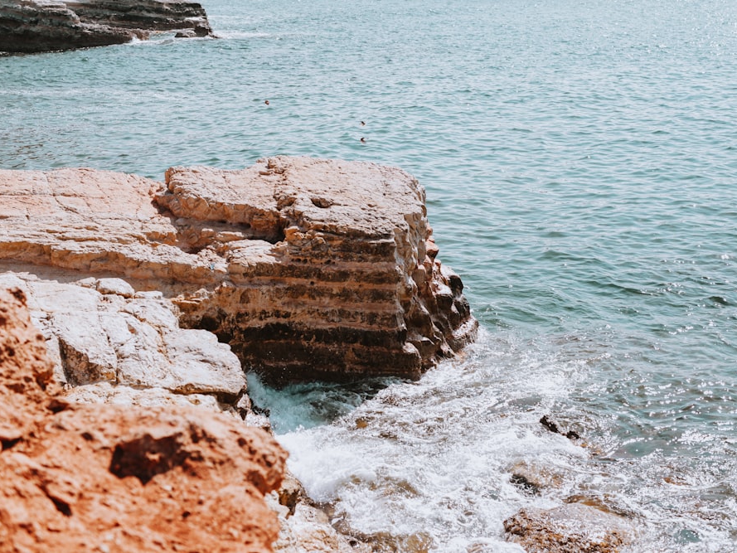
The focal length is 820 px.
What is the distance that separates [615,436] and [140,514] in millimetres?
7238

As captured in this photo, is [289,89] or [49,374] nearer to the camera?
[49,374]

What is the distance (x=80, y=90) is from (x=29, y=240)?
821 inches

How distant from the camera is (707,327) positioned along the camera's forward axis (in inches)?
459

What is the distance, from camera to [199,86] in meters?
28.3

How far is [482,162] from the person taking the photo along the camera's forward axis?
1934 cm

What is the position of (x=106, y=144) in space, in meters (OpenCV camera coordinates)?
(-6.58, -3.31, 20.74)

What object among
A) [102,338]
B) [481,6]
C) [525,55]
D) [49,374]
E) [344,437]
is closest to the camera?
[49,374]

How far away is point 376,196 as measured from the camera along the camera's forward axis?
1002 centimetres

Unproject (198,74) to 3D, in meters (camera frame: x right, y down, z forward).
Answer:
(-6.30, -7.50, 30.55)

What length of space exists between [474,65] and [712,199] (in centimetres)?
1678

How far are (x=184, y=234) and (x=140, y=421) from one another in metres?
6.52

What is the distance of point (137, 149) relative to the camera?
2016 centimetres

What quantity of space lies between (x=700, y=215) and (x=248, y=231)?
32.0 ft

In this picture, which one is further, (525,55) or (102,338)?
(525,55)

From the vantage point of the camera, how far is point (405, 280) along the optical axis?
30.8ft

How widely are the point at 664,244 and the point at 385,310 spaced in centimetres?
716

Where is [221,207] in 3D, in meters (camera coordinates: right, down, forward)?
(-1.73, -0.81, 9.70)

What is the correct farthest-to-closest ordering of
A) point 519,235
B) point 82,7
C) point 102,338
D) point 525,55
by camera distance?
1. point 82,7
2. point 525,55
3. point 519,235
4. point 102,338

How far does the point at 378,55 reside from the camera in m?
33.9

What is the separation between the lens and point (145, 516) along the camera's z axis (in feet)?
9.50

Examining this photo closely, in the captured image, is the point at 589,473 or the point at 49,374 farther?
the point at 589,473

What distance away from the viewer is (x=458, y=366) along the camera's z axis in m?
10.6
